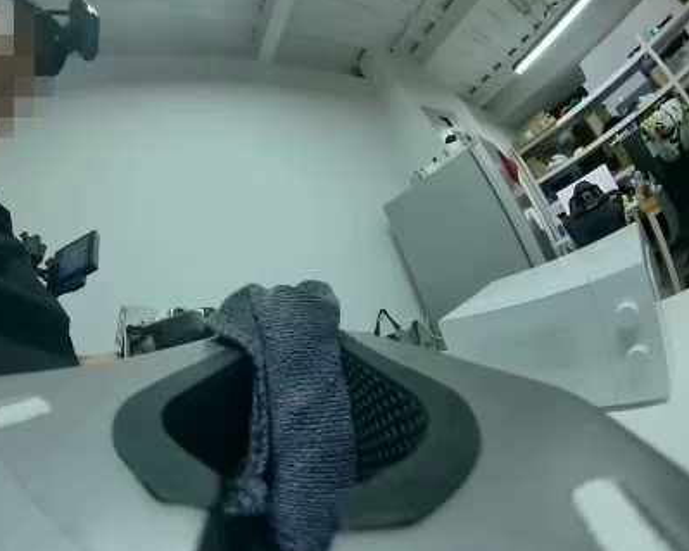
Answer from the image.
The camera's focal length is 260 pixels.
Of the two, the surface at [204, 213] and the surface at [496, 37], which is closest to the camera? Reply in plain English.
The nearer one is the surface at [204, 213].

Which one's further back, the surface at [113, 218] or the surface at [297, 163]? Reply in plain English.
The surface at [297, 163] is further.

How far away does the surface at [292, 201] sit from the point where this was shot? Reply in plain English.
I'd say 45.3 in.

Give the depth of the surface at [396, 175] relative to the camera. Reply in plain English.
About 62.0 in.

